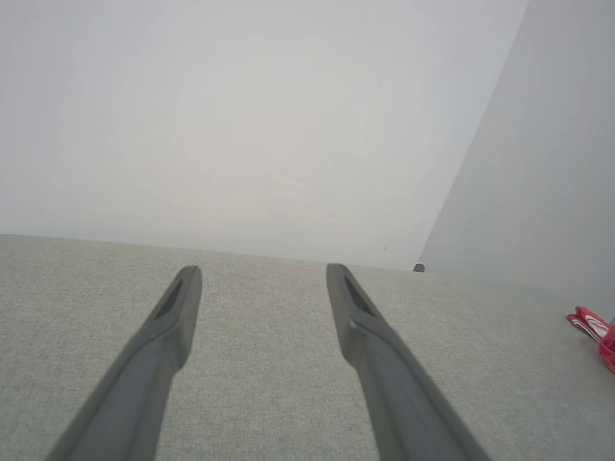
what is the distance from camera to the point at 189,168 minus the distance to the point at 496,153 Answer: -186 mm
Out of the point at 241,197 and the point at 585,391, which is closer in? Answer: The point at 585,391
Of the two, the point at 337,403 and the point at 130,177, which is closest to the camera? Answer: The point at 337,403
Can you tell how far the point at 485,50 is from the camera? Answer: 624 mm
